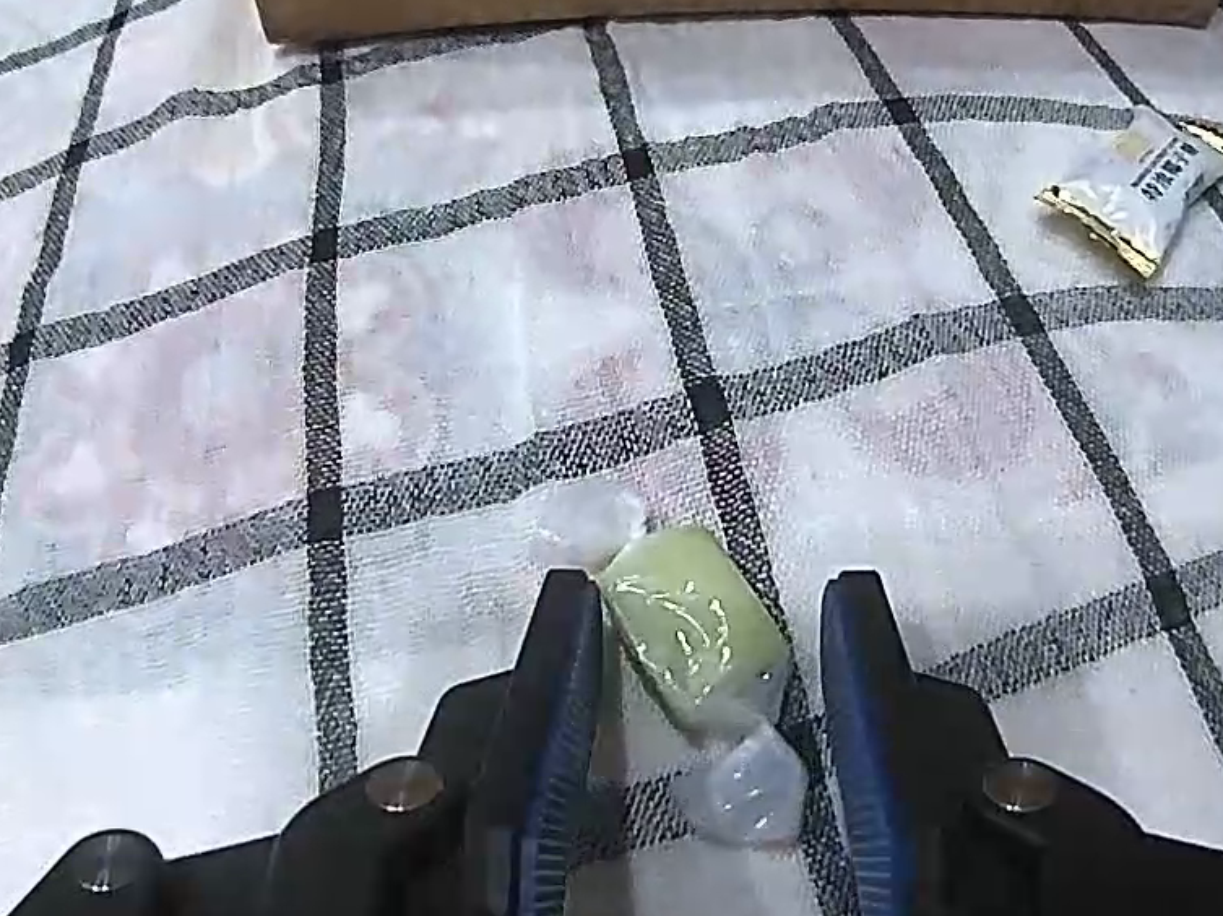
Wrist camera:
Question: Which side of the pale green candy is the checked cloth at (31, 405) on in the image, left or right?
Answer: left

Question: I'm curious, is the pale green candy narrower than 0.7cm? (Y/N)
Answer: N

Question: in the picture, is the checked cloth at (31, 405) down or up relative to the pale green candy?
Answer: up

